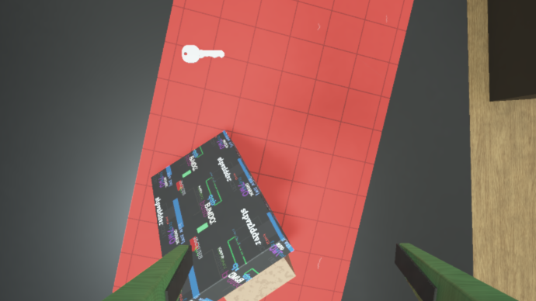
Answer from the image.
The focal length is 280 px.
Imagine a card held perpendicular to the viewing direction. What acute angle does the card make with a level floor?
4 deg
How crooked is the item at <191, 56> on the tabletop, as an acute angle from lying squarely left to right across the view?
1 deg
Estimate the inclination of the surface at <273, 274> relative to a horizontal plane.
0 deg
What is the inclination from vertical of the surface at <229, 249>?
39 deg
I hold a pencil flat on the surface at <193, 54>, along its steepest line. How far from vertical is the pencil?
90 deg
